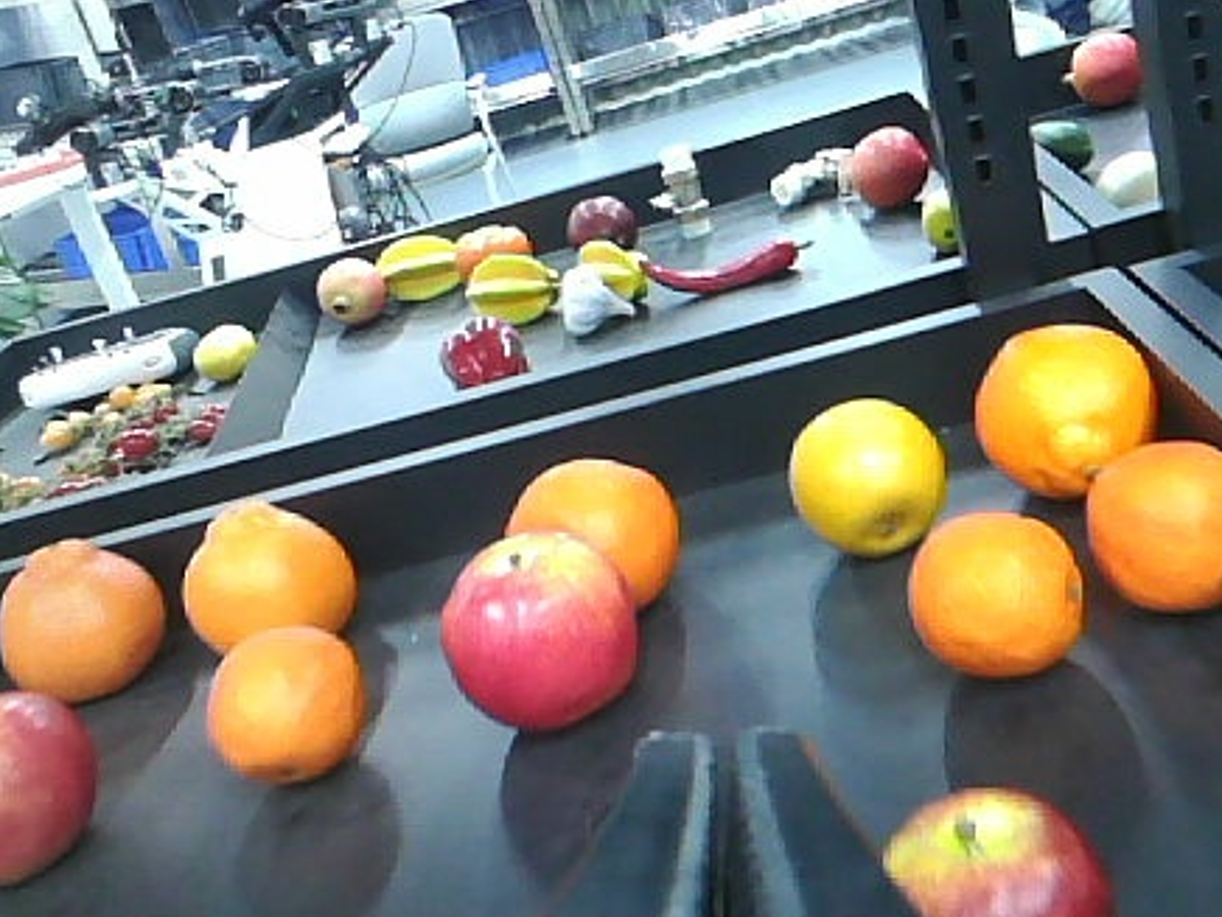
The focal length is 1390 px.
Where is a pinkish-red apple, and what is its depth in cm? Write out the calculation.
Position in the image: (539, 615)
Endpoints: (496, 541), (584, 717)
Apparent size = sqrt((584 - 496)^2 + (717 - 541)^2) = 197 px
Actual size: about 9.1 cm
Distance = focal length * actual size / apparent size = 1390 * 9.1 / 197 = 64.2 cm
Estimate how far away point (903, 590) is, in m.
0.666
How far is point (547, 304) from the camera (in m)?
1.325
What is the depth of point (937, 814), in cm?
41.6
